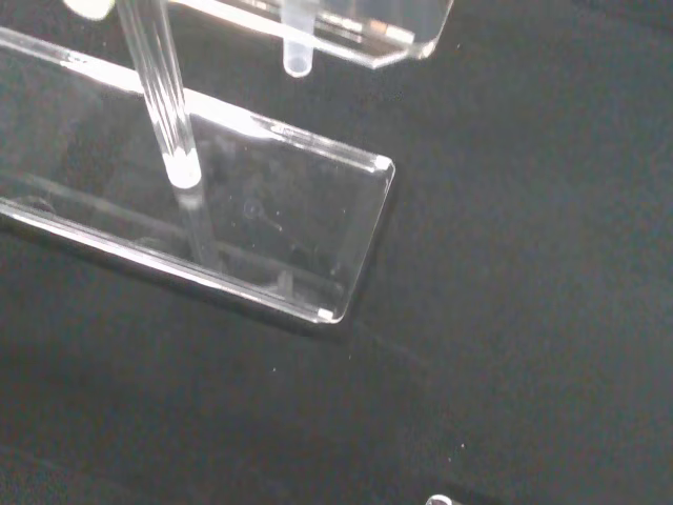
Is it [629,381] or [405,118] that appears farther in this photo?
[405,118]

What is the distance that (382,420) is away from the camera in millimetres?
295

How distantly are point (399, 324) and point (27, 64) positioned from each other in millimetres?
242

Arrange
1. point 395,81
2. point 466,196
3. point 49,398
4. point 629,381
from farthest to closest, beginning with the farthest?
1. point 395,81
2. point 466,196
3. point 629,381
4. point 49,398

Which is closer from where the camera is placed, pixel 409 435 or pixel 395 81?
pixel 409 435

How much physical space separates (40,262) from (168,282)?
6.1 cm

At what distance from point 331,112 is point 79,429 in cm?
20.5

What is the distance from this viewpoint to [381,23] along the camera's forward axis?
5.76 inches

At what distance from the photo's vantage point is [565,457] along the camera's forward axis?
0.297 m

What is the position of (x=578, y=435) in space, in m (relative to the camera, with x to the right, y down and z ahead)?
(0.111, 0.085, 0.302)

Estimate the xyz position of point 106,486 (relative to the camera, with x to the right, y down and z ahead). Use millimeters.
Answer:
(-98, 98, 273)

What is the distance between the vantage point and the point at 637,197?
35.7 centimetres

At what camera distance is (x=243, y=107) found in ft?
1.160

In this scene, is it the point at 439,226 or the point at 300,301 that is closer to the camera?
the point at 300,301

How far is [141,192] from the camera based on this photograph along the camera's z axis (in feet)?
1.069

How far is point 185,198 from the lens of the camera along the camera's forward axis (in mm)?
327

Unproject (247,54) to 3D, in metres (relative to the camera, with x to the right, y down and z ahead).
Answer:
(-0.052, -0.114, 0.368)

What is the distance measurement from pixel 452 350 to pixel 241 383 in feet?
0.334

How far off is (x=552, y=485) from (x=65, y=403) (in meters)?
0.219

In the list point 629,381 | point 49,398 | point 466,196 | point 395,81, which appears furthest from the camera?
point 395,81

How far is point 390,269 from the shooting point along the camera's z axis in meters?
0.325

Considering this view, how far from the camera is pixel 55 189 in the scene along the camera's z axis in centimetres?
32.2

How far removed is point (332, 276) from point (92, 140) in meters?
0.144
